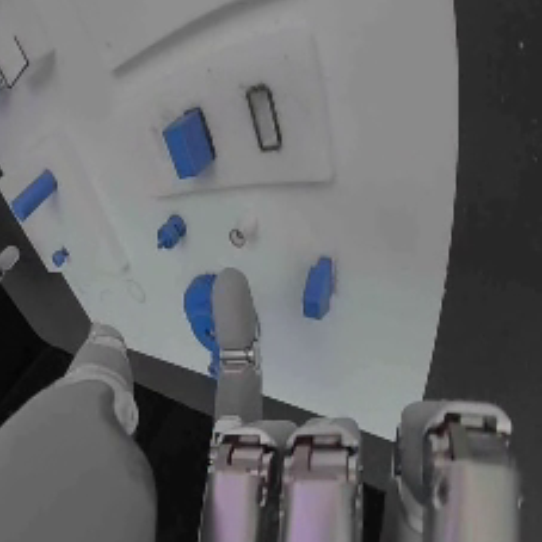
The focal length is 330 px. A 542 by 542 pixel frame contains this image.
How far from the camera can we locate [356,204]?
6.35 inches

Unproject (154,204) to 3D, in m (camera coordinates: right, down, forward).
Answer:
(-0.080, -0.041, 0.222)

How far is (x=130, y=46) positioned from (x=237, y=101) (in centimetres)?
6.2

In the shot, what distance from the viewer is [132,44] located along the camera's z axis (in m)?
0.15

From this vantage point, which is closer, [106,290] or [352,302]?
[352,302]

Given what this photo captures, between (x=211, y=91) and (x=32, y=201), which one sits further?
(x=32, y=201)

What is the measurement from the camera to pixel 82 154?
0.721 ft

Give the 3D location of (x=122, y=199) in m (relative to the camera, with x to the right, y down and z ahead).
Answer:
(-0.108, -0.048, 0.231)

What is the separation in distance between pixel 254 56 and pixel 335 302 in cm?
11.7

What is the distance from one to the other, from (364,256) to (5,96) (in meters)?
0.30

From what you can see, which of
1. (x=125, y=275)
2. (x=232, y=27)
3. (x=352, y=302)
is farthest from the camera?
(x=125, y=275)

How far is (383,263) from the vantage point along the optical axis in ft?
0.56

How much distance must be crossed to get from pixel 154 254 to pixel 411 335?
192 mm

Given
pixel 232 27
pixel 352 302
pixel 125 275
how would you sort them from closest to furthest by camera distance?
pixel 232 27 < pixel 352 302 < pixel 125 275

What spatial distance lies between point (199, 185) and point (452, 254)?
136mm

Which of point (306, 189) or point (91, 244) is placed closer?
point (306, 189)

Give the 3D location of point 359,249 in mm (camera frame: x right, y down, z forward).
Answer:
(46, -10, 173)

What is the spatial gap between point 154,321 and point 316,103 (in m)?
0.24

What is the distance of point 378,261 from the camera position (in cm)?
17.2

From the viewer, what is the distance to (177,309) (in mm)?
279

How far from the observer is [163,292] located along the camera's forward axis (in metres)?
0.28

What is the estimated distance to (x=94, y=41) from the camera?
0.15 meters

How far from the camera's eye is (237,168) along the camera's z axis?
171mm
